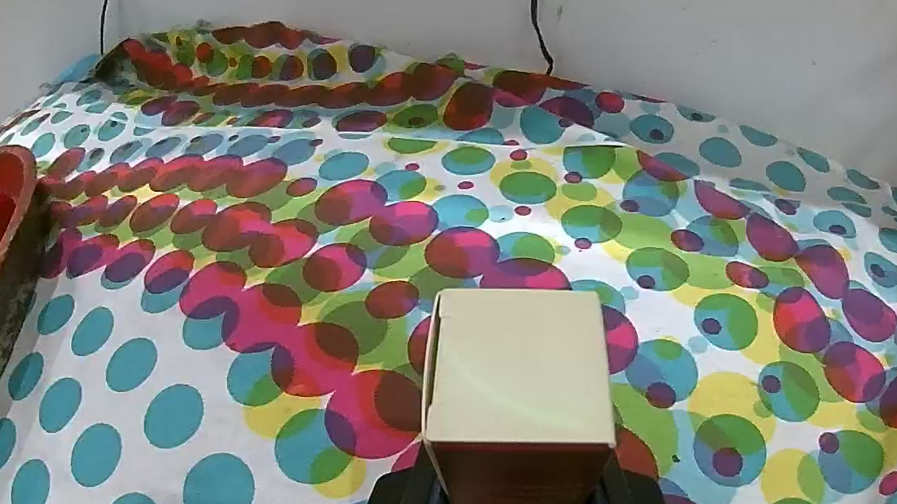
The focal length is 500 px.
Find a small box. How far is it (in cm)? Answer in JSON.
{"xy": [518, 425], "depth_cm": 7.1}
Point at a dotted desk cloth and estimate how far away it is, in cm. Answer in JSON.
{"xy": [269, 200], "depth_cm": 20.6}
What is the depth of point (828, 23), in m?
0.20
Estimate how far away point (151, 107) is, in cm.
26.8
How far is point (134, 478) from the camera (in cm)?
11.8
